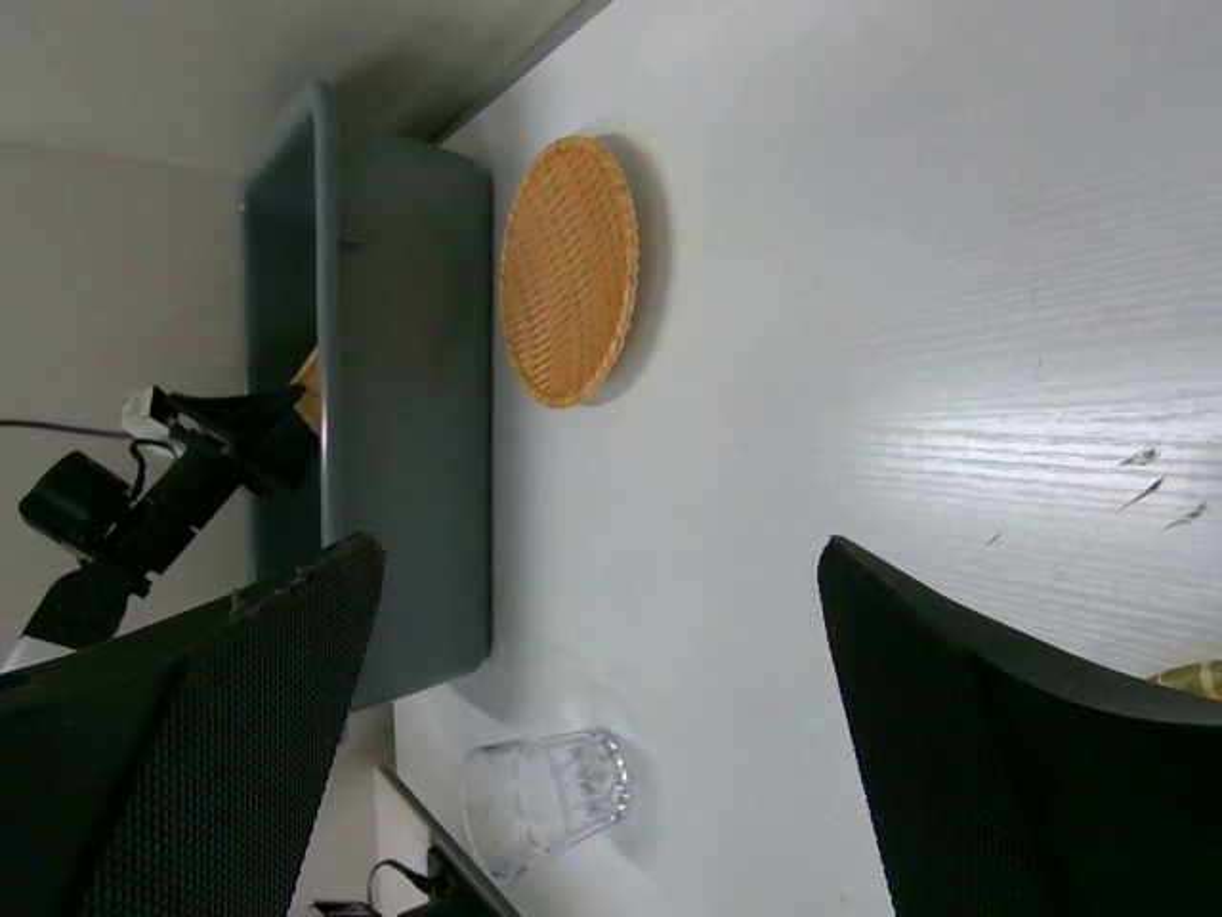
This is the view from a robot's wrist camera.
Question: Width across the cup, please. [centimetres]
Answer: I'd say 7.0 cm.

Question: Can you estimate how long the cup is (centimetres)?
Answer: About 11.5 cm.

